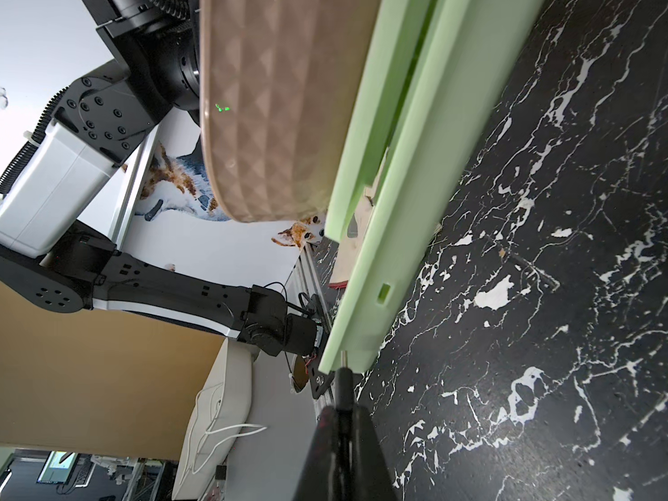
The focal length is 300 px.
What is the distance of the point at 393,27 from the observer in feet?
0.210

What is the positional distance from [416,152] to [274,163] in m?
0.040

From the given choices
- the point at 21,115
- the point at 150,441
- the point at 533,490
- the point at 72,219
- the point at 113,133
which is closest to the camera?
the point at 533,490

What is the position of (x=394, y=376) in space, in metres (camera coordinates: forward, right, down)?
(0.358, 0.073, 0.141)

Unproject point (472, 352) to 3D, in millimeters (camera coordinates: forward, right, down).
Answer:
(276, 130, 89)

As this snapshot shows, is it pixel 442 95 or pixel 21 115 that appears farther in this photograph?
pixel 21 115

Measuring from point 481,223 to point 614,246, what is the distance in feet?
0.402

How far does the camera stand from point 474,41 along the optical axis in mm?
61

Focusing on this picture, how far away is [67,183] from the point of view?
278mm

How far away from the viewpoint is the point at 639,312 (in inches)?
7.11

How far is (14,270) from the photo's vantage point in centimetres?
33.6

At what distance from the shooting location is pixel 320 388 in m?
0.487

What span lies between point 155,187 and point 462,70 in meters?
0.782

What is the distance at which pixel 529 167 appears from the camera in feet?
0.941

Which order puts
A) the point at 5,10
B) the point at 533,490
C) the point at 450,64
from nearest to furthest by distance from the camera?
1. the point at 450,64
2. the point at 533,490
3. the point at 5,10

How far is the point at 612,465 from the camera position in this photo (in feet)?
0.556

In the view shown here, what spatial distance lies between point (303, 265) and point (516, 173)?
57.3 centimetres

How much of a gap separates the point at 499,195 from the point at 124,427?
1.417 meters

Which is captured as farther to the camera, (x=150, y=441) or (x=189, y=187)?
(x=150, y=441)

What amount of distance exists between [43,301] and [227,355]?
1.698 ft

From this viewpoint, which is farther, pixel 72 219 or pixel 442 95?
pixel 72 219

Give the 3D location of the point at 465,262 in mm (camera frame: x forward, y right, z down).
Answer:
(317, 143, 12)

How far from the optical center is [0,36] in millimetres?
540
